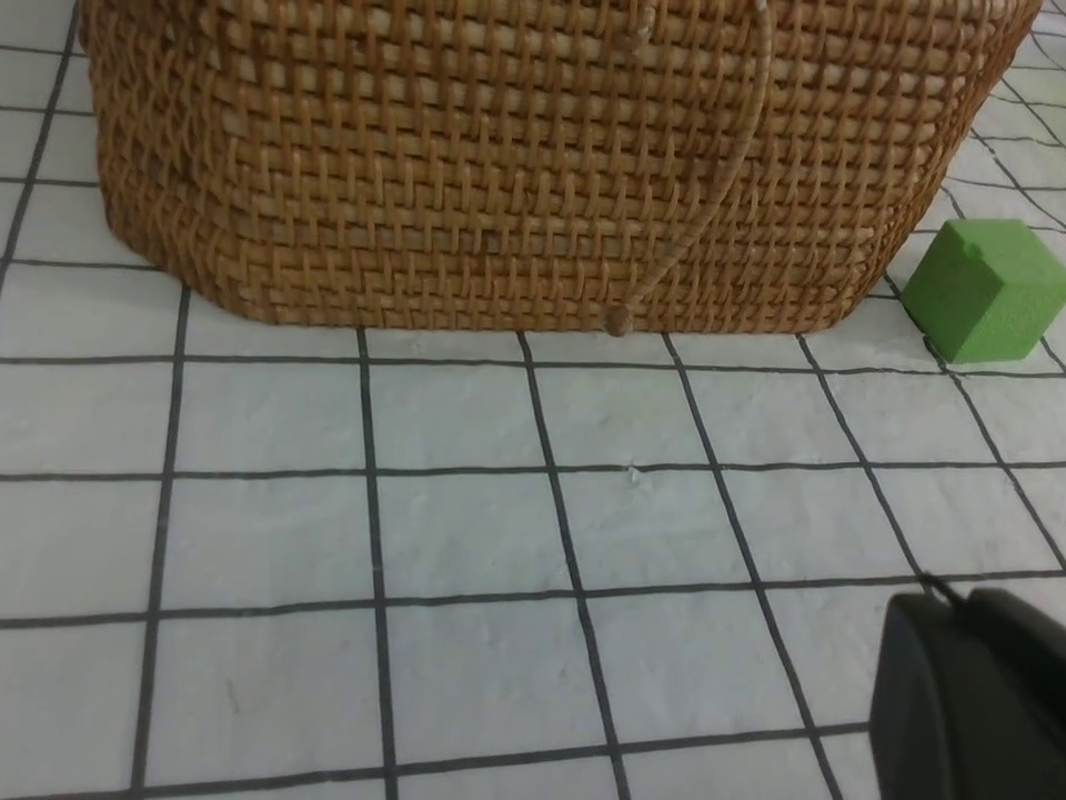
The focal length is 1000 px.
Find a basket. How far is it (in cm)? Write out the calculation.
Location: (531, 168)
Endpoints: (97, 167), (947, 167)
Span in pixels = 947 − 97 = 850 px
Physical span ≈ 25.5 cm
Distance = focal length × physical span ÷ span in pixels = 1000 × 25.5 ÷ 850 = 30.0 cm
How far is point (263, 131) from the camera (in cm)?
25.3
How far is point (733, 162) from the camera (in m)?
0.278
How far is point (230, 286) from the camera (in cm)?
29.1
